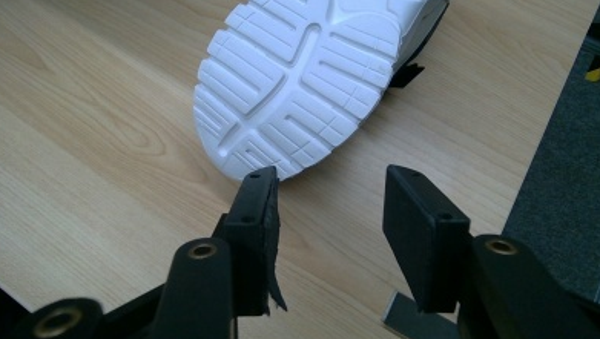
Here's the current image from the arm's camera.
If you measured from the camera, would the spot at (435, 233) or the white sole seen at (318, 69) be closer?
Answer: spot at (435, 233)
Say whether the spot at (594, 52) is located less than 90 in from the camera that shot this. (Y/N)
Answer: Y
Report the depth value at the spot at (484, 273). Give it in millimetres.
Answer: 62
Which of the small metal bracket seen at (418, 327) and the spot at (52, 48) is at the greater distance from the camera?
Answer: spot at (52, 48)
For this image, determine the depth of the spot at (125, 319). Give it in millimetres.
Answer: 62
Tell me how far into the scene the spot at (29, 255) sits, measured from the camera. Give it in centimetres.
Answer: 20.5
